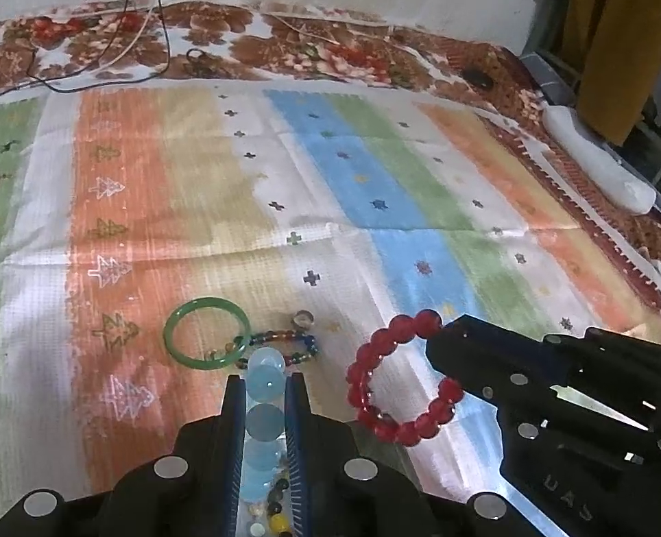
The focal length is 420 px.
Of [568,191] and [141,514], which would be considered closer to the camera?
[141,514]

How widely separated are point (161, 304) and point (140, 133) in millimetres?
298

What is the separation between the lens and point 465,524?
64 mm

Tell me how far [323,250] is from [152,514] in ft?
1.293

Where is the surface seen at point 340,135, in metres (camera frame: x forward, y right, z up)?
(0.657, 0.020, 0.214)

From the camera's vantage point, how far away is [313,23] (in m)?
0.920

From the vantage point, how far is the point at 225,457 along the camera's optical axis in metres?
0.081

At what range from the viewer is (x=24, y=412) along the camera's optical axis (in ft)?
0.771

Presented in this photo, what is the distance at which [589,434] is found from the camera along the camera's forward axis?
10.7 centimetres

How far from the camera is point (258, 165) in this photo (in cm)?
53.3

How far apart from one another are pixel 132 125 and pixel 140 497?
22.81 inches

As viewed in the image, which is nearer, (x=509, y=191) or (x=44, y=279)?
(x=44, y=279)

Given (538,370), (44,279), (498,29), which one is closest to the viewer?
(538,370)

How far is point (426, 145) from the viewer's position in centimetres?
72.8

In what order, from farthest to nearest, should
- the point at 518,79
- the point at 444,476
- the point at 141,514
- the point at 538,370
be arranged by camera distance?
the point at 518,79, the point at 444,476, the point at 538,370, the point at 141,514

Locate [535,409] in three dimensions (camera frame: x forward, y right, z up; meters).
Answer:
(0.123, 0.070, -0.045)

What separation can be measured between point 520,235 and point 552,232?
102 millimetres

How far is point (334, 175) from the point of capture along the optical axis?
56.6 centimetres

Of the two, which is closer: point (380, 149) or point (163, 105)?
point (163, 105)

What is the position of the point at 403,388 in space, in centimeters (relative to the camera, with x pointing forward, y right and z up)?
(35.1, 6.5, -10.2)

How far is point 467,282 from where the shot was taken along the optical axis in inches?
19.35

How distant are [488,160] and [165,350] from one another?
0.696m

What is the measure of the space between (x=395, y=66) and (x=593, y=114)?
0.571 m
